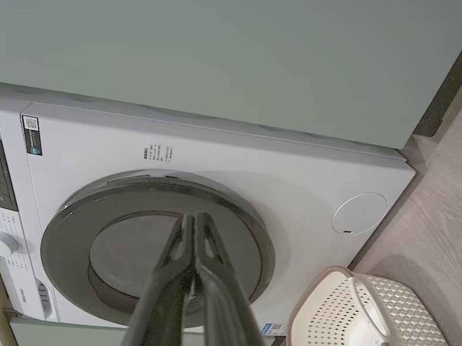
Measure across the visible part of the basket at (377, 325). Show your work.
Actual span ≈ 29.6 cm
Edges: (289, 325), (436, 325)
Span in pixels = 436 - 289 = 147 px
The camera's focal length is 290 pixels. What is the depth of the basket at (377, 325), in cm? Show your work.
Distance from the camera = focal length * actual span / span in pixels = 290 * 29.6 / 147 = 58.4 cm
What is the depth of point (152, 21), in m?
0.370
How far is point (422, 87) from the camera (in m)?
0.438
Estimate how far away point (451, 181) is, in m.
0.484
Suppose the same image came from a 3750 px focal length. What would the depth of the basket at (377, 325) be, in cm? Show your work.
Distance from the camera = focal length * actual span / span in pixels = 3750 * 29.6 / 147 = 755.1 cm
